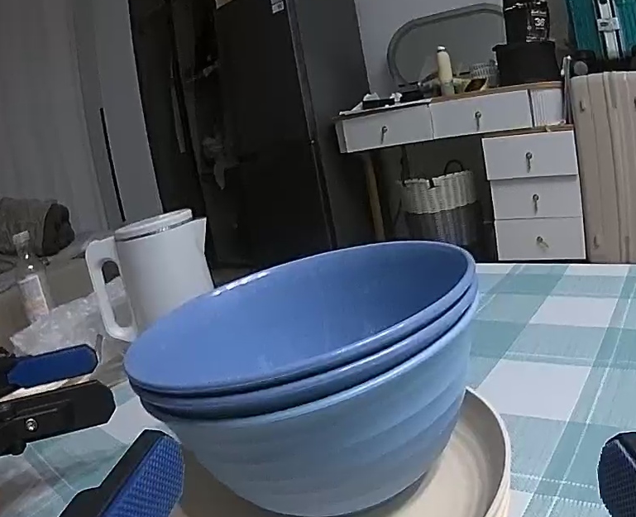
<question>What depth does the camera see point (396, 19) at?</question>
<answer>Approx. 235 cm</answer>
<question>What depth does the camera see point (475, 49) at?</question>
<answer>Approx. 208 cm</answer>
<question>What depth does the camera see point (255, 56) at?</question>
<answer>Approx. 232 cm</answer>
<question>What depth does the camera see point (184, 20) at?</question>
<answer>Approx. 266 cm</answer>
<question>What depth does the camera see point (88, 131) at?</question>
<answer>Approx. 336 cm</answer>
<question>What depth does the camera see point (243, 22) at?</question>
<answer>Approx. 231 cm</answer>
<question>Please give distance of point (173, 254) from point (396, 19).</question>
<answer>Approx. 210 cm</answer>
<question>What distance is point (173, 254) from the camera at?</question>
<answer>Approx. 75 cm</answer>
